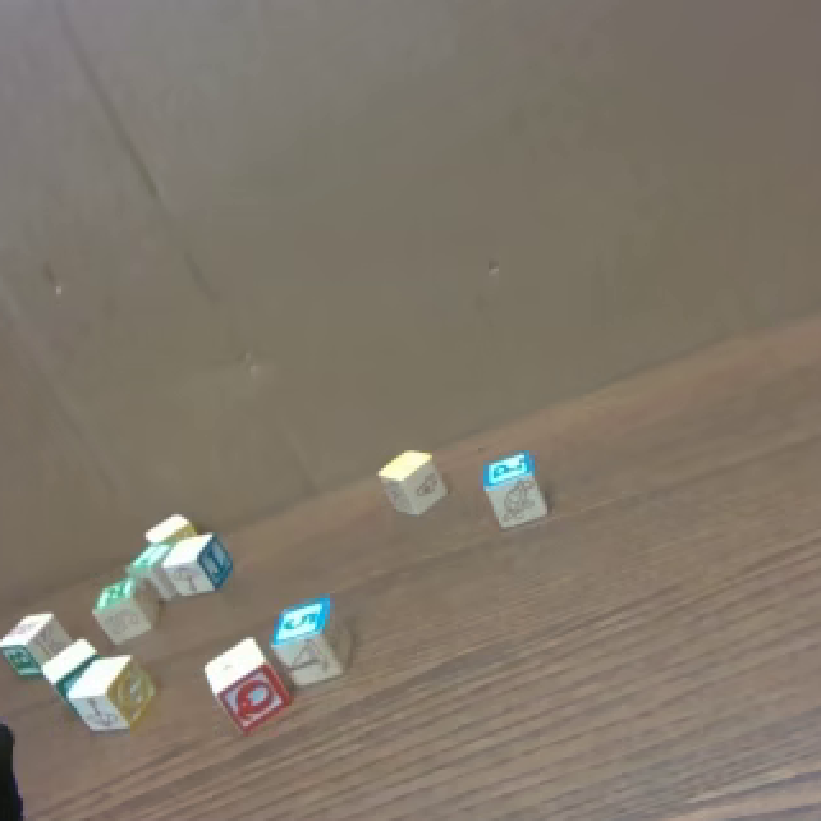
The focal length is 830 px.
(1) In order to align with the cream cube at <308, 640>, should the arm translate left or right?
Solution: left
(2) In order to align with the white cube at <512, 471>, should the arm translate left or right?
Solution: right
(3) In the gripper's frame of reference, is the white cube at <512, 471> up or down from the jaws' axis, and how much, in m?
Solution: down 0.139
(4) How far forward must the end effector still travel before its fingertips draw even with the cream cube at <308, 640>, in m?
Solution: 0.277
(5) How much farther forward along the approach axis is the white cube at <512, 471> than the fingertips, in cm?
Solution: 36.7
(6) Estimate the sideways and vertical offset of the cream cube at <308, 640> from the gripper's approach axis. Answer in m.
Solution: left 0.075, down 0.192
